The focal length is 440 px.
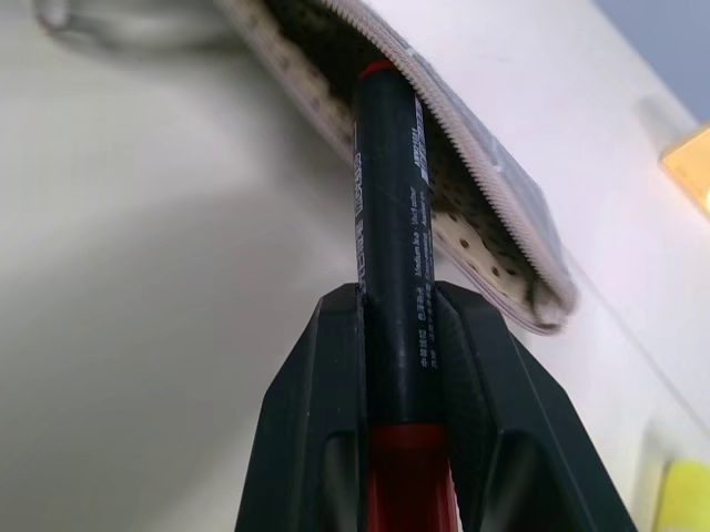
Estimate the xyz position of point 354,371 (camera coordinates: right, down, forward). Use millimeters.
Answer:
(1, 16, 64)

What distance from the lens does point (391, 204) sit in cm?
9.9

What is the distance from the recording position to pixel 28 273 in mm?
109

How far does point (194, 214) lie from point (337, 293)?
70mm

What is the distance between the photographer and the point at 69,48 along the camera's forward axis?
0.145m

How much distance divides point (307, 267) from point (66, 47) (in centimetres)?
10.9

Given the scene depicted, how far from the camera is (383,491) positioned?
76mm

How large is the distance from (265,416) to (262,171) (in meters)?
0.112

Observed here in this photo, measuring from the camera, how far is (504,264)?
0.130 m

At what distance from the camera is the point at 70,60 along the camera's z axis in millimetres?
143

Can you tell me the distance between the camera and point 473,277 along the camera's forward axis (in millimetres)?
132

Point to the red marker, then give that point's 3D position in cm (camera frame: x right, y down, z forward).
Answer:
(392, 188), at (1.0, -1.7, 10.0)

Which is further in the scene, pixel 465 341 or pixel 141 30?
pixel 141 30

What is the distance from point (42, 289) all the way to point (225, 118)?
8.6 cm

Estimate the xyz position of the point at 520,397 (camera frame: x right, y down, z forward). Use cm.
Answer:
(2.4, 1.9, 6.1)

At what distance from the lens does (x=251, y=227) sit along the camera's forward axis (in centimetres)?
14.6

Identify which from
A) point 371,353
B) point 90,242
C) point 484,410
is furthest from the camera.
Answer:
point 90,242

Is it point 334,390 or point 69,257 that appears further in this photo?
point 69,257
